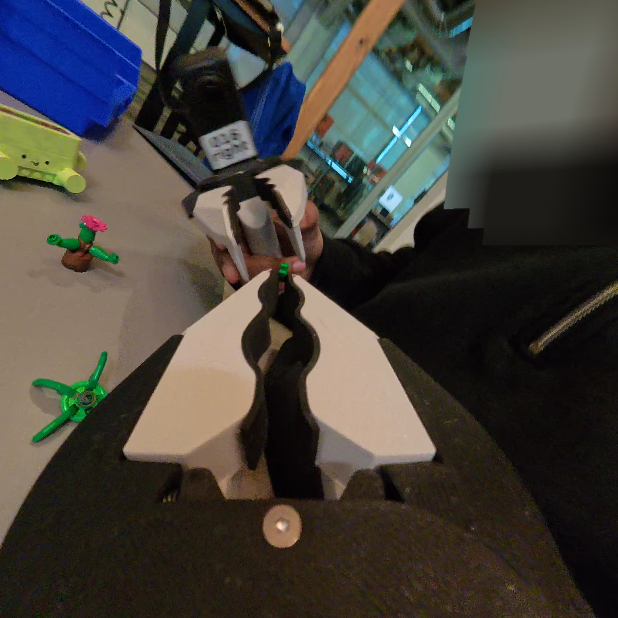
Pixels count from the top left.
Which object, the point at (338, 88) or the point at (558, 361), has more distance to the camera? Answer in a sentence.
In this photo, of the point at (338, 88) and the point at (558, 361), the more distant one is the point at (338, 88).
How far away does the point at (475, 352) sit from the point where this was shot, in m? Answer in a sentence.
The distance from the camera to the point at (475, 352) is 0.228 m.
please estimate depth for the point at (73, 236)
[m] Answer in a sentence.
Relative to the camera, the point at (73, 236) sits at a depth of 0.232 m.
